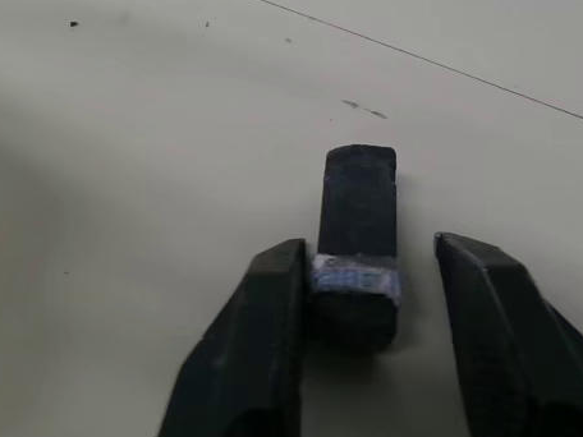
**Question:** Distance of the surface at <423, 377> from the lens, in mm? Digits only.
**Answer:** 92

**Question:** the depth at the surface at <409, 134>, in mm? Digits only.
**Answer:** 125

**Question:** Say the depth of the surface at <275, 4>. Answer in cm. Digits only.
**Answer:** 15.4

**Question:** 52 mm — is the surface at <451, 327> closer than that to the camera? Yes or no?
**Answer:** no

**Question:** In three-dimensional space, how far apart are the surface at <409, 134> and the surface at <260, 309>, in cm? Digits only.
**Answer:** 7.2

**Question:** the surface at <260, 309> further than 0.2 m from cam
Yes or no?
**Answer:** no

